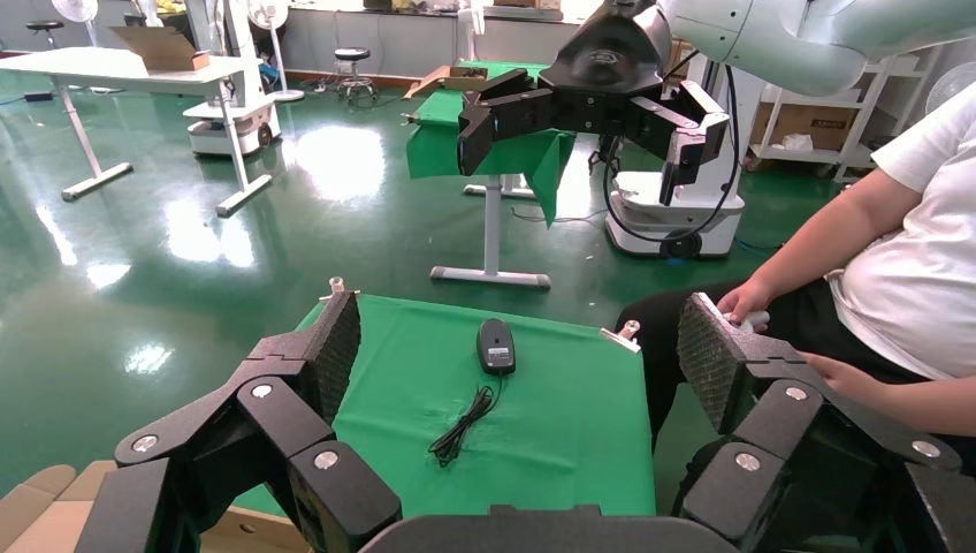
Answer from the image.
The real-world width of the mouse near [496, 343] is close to 0.062 m.
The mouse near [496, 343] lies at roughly 0.848 m from the camera.
